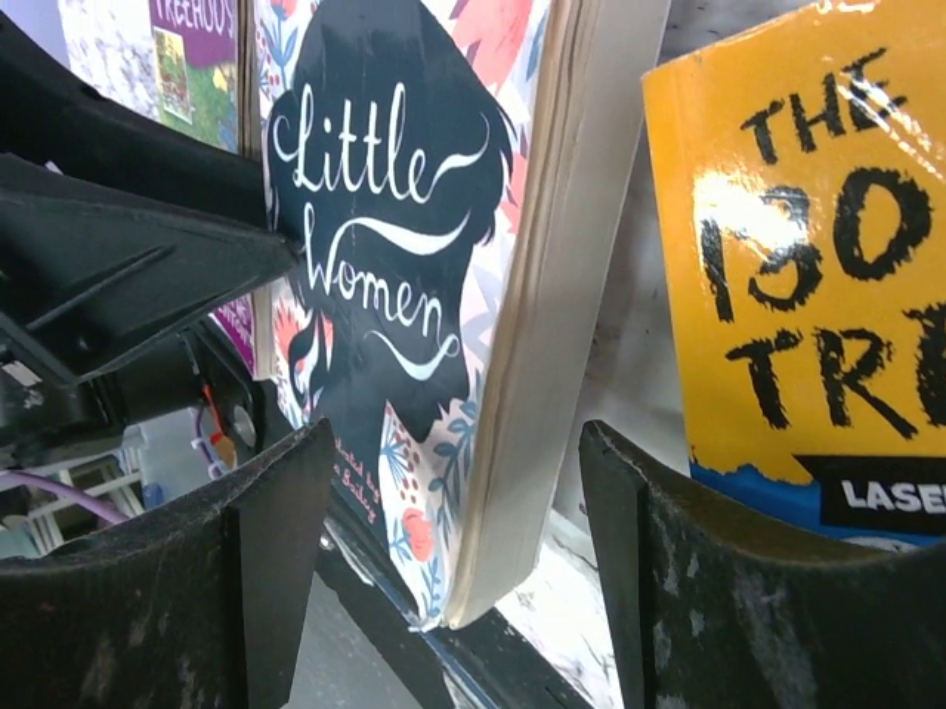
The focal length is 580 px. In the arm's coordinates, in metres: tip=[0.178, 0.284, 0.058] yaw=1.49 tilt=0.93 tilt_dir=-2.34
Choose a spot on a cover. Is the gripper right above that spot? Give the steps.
Cover: pixel (395, 151)
Spot straight below the gripper: (454, 434)
Error right in the picture ≈ -0.012 m
Error up in the picture ≈ 0.069 m
Picture right, in the arm's axes = (cos(yaw), sin(yaw)) = (cos(1.49), sin(1.49)) = (0.081, 0.997)
Picture up, in the arm's axes = (-sin(yaw), cos(yaw)) = (-0.997, 0.081)
Move = error right * picture right + error up * picture up = -0.012 * (0.081, 0.997) + 0.069 * (-0.997, 0.081) = (-0.070, -0.006) m
New position = tip + move = (0.178, 0.284) + (-0.070, -0.006) = (0.108, 0.278) m
Length of the move = sqrt((-0.070)^2 + (-0.006)^2) = 0.070 m
Lined up (within 0.02 m)? 0.070 >= 0.02, so no
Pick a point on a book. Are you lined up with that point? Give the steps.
Book: pixel (795, 132)
Spot straight below the gripper: (454, 434)
Error right in the picture ≈ 0.073 m
Error up in the picture ≈ 0.070 m
Picture right, in the arm's axes = (cos(yaw), sin(yaw)) = (cos(1.49), sin(1.49)) = (0.081, 0.997)
Picture up, in the arm's axes = (-sin(yaw), cos(yaw)) = (-0.997, 0.081)
Move = error right * picture right + error up * picture up = 0.073 * (0.081, 0.997) + 0.070 * (-0.997, 0.081) = (-0.064, 0.078) m
New position = tip + move = (0.178, 0.284) + (-0.064, 0.078) = (0.114, 0.362) m
Length of the move = sqrt((-0.064)^2 + 0.078^2) = 0.101 m
Lined up (within 0.02 m)? 0.101 >= 0.02, so no
